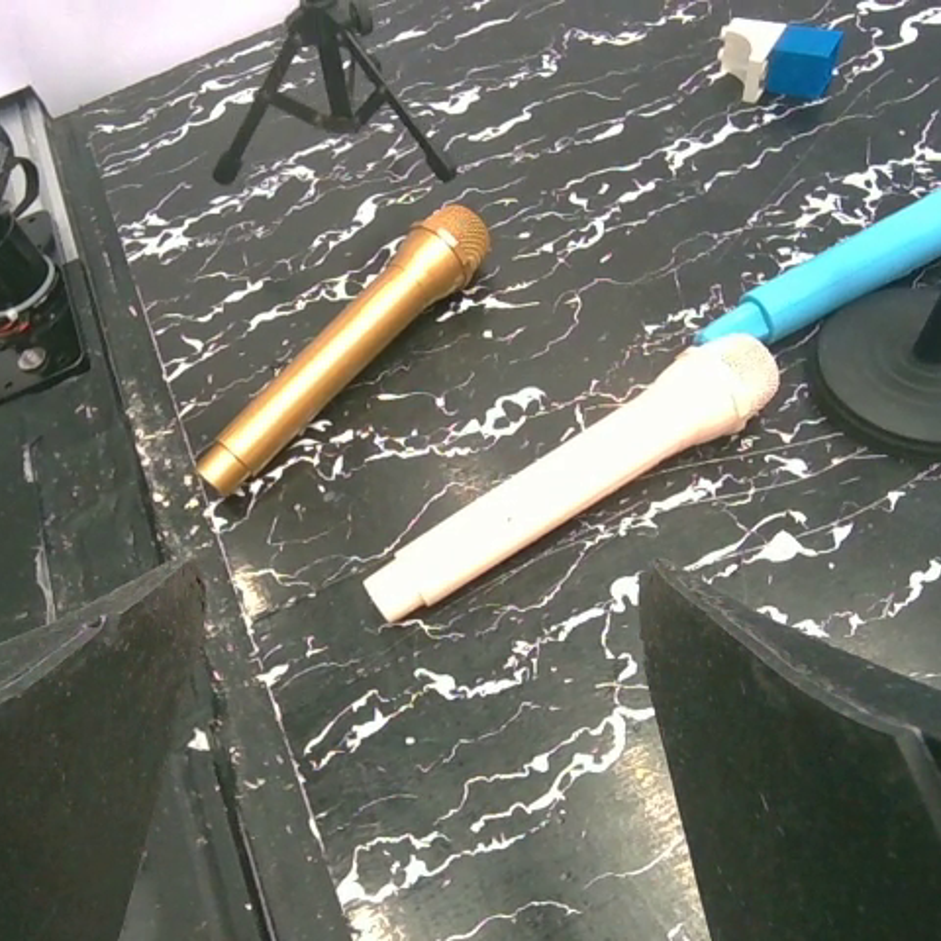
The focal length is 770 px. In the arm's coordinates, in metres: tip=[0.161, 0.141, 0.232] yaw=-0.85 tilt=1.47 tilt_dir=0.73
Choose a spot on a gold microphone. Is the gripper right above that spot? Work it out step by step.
Gold microphone: at (438, 259)
Going straight down, the gripper lands at: (510, 813)
Error right in the image ≈ -0.021 m
Error up in the image ≈ 0.308 m
Image right, in the arm's axes = (cos(yaw), sin(yaw)) = (cos(-0.85), sin(-0.85)) = (0.660, -0.751)
Image up, in the arm's axes = (-sin(yaw), cos(yaw)) = (0.751, 0.660)
Move = error right * image right + error up * image up = -0.021 * (0.660, -0.751) + 0.308 * (0.751, 0.660) = (0.217, 0.219) m
Target = tip + move = (0.161, 0.141) + (0.217, 0.219) = (0.378, 0.360) m
Distance to move = sqrt(0.217^2 + 0.219^2) = 0.308 m
Lined up (within 0.02 m)? 0.308 >= 0.02, so no
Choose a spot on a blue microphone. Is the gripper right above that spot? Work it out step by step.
Blue microphone: at (926, 230)
Going straight down, the gripper lands at: (510, 813)
Error right in the image ≈ 0.251 m
Error up in the image ≈ 0.281 m
Image right, in the arm's axes = (cos(yaw), sin(yaw)) = (cos(-0.85), sin(-0.85)) = (0.660, -0.751)
Image up, in the arm's axes = (-sin(yaw), cos(yaw)) = (0.751, 0.660)
Move = error right * image right + error up * image up = 0.251 * (0.660, -0.751) + 0.281 * (0.751, 0.660) = (0.377, -0.003) m
Target = tip + move = (0.161, 0.141) + (0.377, -0.003) = (0.538, 0.138) m
Distance to move = sqrt(0.377^2 + (-0.003)^2) = 0.377 m
Lined up (within 0.02 m)? 0.377 >= 0.02, so no
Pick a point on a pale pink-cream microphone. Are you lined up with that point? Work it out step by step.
Pale pink-cream microphone: at (718, 383)
Going straight down, the gripper lands at: (510, 813)
Error right in the image ≈ 0.118 m
Error up in the image ≈ 0.184 m
Image right, in the arm's axes = (cos(yaw), sin(yaw)) = (cos(-0.85), sin(-0.85)) = (0.660, -0.751)
Image up, in the arm's axes = (-sin(yaw), cos(yaw)) = (0.751, 0.660)
Move = error right * image right + error up * image up = 0.118 * (0.660, -0.751) + 0.184 * (0.751, 0.660) = (0.216, 0.033) m
Target = tip + move = (0.161, 0.141) + (0.216, 0.033) = (0.377, 0.174) m
Distance to move = sqrt(0.216^2 + 0.033^2) = 0.219 m
Lined up (within 0.02 m)? 0.219 >= 0.02, so no
